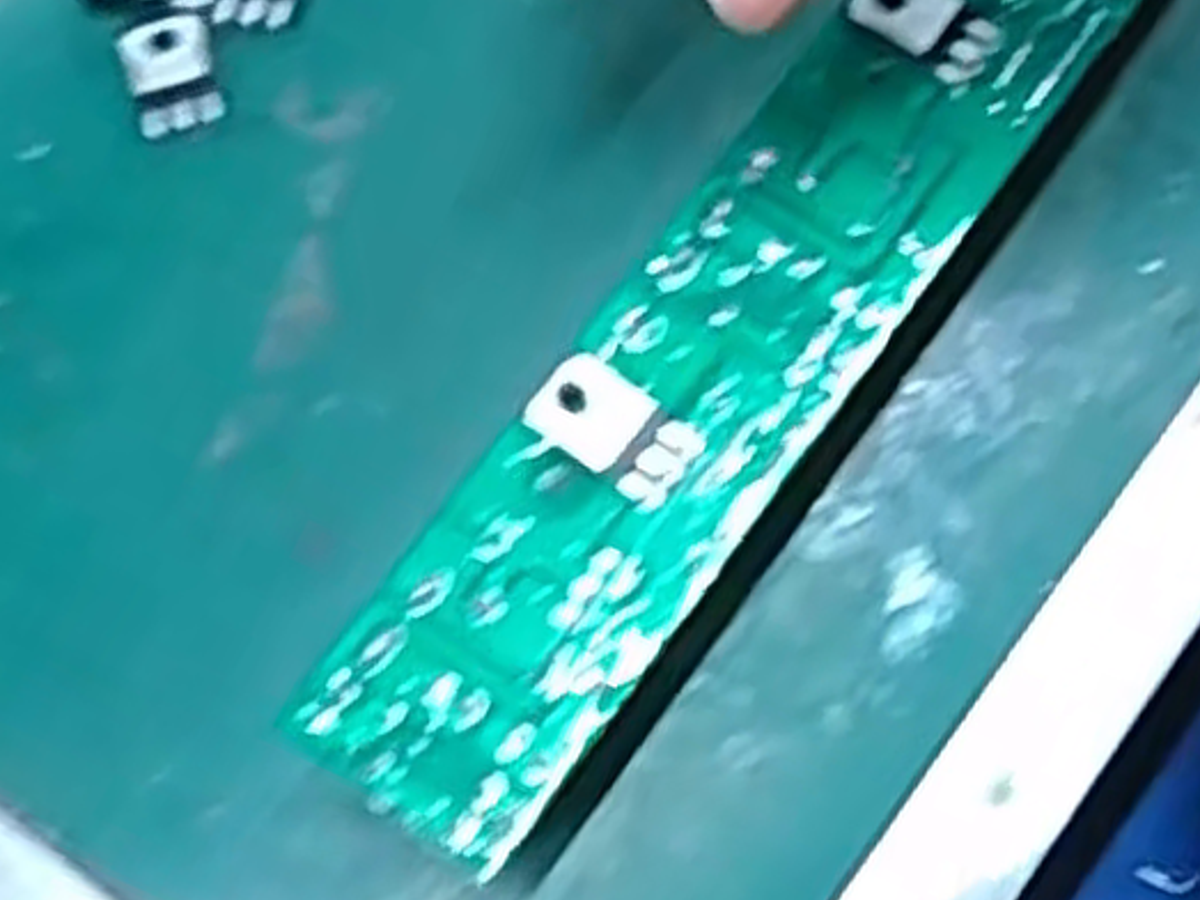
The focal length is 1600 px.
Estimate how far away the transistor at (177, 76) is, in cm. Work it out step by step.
Endpoints: (154, 17), (189, 132)
True size ≈ 2.3 cm
Apparent size = √((189 - 154)² + (132 - 17)²) = 120 px
Depth = focal length · true size / apparent size = 1600 · 2.3 / 120 = 30.7 cm
